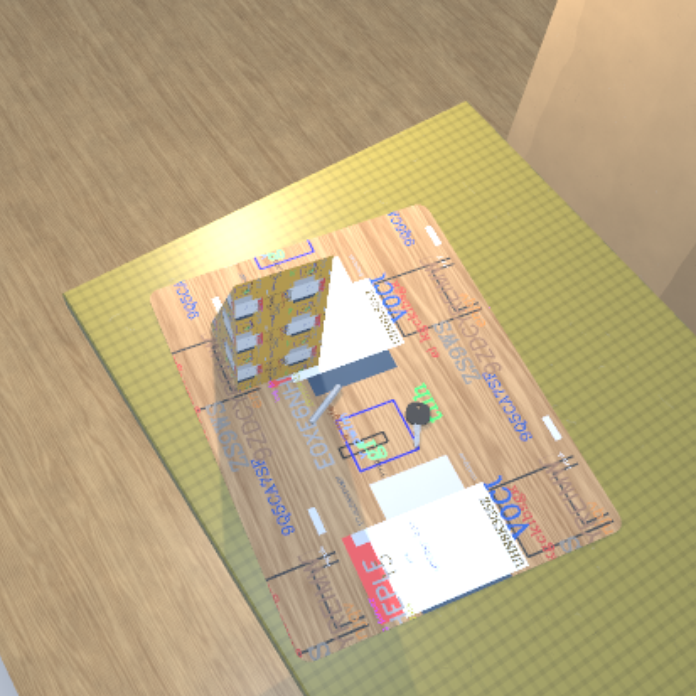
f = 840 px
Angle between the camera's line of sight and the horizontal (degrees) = 59
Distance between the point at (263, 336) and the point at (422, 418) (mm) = 190
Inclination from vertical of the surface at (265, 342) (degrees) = 0
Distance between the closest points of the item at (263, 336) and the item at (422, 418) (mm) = 101
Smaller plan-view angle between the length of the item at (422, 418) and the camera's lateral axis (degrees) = 84
